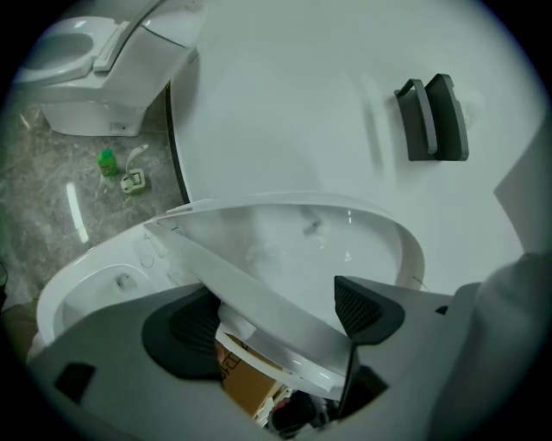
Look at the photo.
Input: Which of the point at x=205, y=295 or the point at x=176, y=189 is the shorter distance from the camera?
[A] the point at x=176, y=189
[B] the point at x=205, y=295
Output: B
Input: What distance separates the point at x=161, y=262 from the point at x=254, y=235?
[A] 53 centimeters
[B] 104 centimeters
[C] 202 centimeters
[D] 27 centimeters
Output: D
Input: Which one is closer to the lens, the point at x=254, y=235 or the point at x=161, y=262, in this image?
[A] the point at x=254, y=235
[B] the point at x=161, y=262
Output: A
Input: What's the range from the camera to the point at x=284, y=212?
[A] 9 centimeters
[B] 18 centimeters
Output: B
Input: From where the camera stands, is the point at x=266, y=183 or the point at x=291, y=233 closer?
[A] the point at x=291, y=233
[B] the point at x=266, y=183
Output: A
